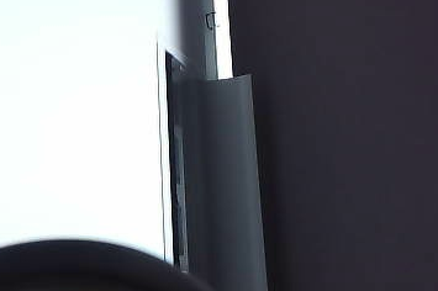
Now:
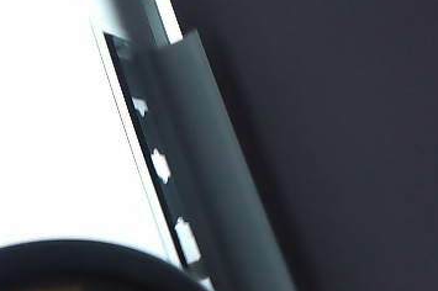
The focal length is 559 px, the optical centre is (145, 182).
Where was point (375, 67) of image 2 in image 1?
[411, 159]
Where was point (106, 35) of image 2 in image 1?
[167, 53]
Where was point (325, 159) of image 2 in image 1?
[338, 231]
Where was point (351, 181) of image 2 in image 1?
[357, 260]
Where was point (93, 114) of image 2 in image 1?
[137, 125]
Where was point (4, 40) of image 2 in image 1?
[80, 31]
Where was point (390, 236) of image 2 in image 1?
out of view
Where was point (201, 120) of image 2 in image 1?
[230, 159]
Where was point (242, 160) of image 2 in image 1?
[259, 209]
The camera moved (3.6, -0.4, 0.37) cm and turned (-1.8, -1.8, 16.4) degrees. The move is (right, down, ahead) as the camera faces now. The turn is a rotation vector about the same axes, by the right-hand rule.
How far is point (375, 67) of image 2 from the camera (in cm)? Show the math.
Same point in image 1: (411, 159)
Lens distortion: small
With the camera's turn undone = (411, 159) rotated by (1.8, 1.8, -16.4) degrees = (413, 63)
Shift in x = 413 - 375 = 38 px
Pixels from centre = 413 - 145 = 268 px
Depth = (focal length · move right - pixels from centre · move ahead) / shift = (559 · 3.6 - 268 · 0.37) / 38 = (2012.4 - 99.16) / 38 = 1913.24 / 38 = 50.3 cm
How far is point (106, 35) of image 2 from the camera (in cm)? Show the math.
Same point in image 1: (167, 53)
Lens distortion: small
With the camera's turn undone = (167, 53) rotated by (1.8, 1.8, -16.4) degrees = (144, 31)
Shift in x = 144 - 106 = 38 px
Pixels from centre = 144 - 145 = -1 px
Depth = (focal length · move right - pixels from centre · move ahead) / shift = (559 · 3.6 - (-1) · 0.37) / 38 = (2012.4 - (-0.37)) / 38 = 2012.77 / 38 = 53.0 cm
